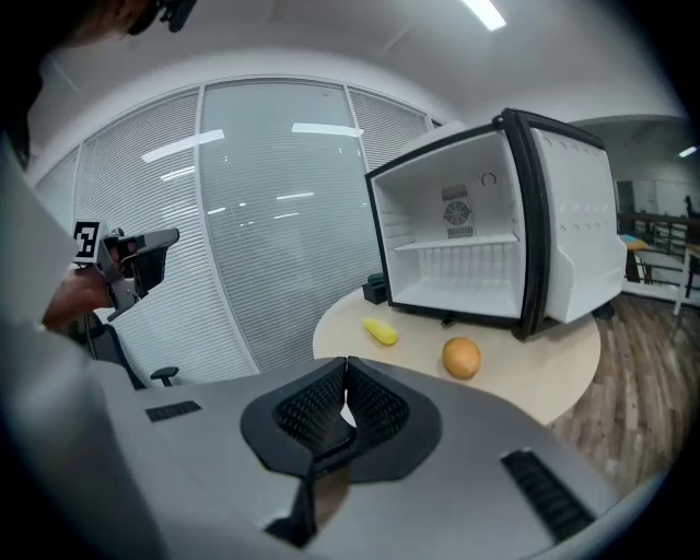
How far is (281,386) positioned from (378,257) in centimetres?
121.0

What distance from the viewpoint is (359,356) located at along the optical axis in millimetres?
408

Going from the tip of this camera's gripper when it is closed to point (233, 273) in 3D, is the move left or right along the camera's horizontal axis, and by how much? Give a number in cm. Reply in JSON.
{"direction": "left", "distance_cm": 64.7}

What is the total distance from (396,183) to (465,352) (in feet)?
1.763

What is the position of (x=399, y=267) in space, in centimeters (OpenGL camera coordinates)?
(17.6, 4.0, -57.4)

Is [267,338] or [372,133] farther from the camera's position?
[372,133]

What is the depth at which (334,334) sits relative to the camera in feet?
1.775

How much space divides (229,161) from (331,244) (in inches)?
32.04

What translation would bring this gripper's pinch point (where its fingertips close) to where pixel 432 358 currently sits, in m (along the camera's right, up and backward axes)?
(0.194, -0.128, -0.227)

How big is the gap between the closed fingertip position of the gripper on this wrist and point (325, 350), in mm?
391

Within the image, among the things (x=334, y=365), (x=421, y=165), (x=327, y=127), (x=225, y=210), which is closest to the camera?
(x=334, y=365)

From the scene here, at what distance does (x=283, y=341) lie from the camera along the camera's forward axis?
998mm

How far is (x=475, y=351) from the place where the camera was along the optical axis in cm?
24.4

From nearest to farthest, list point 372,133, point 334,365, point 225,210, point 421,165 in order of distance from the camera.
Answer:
point 334,365
point 421,165
point 225,210
point 372,133

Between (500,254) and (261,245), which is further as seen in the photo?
(261,245)

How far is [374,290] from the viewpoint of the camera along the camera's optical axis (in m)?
0.689

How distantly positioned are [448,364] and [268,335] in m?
0.998

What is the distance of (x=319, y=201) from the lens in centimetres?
98.9

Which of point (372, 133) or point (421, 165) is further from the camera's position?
point (372, 133)

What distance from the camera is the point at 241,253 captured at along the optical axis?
824 mm

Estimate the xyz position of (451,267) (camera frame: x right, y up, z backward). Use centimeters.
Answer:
(38.4, 4.3, -57.3)

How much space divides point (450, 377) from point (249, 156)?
1.298 meters

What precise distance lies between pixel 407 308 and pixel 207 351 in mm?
1141

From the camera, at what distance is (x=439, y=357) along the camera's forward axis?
1.086ft

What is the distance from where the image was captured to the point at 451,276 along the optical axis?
581 millimetres

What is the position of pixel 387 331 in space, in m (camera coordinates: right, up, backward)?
(0.097, -0.138, -0.414)

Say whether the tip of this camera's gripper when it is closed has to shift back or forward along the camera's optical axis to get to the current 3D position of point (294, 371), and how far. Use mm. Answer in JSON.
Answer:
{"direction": "back", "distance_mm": 26}
